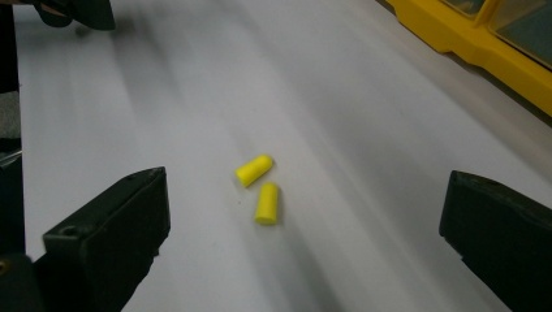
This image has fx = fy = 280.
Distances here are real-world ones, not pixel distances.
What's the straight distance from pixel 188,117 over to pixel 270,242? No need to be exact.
approximately 12 centimeters
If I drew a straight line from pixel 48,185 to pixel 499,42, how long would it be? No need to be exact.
approximately 32 centimeters
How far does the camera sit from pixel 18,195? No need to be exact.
approximately 26 centimeters
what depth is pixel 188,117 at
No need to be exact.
approximately 22 centimeters
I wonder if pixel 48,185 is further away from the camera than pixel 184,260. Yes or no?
yes
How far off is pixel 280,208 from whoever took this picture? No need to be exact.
approximately 17 centimeters
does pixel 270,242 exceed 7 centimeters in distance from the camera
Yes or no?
yes
